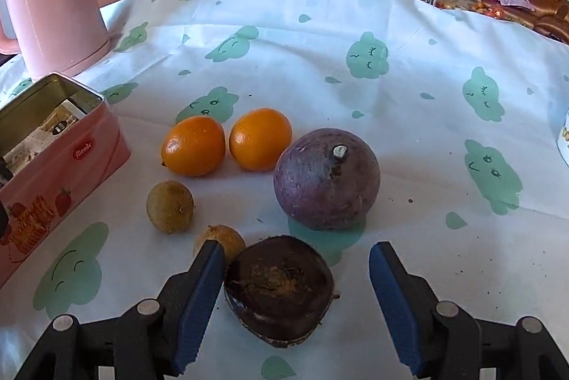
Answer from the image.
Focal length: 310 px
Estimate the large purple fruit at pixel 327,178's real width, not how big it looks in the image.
49 mm
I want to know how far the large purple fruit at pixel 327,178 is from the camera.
129 mm
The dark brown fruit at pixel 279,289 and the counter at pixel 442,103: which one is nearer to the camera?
the dark brown fruit
